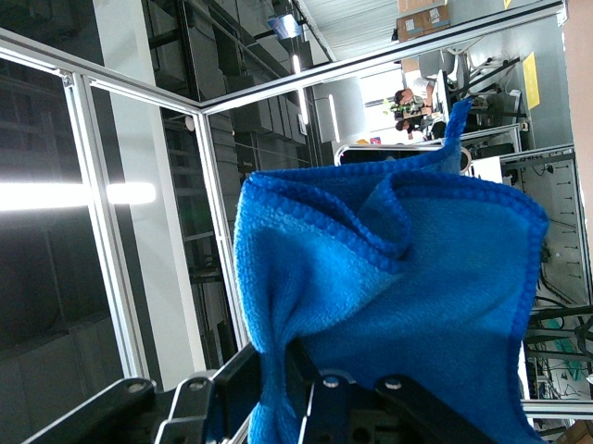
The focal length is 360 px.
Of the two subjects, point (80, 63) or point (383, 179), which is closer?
point (383, 179)

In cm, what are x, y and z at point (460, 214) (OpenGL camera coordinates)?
(6.2, 0.4, -13.6)

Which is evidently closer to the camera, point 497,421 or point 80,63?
point 497,421

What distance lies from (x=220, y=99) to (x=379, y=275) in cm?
135.2

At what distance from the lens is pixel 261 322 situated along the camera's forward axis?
129mm

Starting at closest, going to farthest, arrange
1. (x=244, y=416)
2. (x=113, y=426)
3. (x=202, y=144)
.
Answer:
1. (x=113, y=426)
2. (x=244, y=416)
3. (x=202, y=144)

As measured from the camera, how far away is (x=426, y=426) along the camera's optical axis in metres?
0.088

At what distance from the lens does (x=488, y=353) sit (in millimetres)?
140

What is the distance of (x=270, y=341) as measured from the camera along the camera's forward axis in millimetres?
131

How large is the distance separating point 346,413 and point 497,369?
0.077 metres

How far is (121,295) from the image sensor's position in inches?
36.07

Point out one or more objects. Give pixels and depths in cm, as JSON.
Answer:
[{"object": "bunched towel", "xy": [399, 269], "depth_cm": 12.4}]

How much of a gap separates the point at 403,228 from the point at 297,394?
0.066m

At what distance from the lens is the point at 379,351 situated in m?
0.142

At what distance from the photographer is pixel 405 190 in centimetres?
13.5

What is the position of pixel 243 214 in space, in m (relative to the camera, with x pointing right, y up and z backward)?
(-0.020, 0.003, -0.128)

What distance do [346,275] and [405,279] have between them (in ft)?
0.090

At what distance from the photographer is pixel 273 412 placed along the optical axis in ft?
0.427
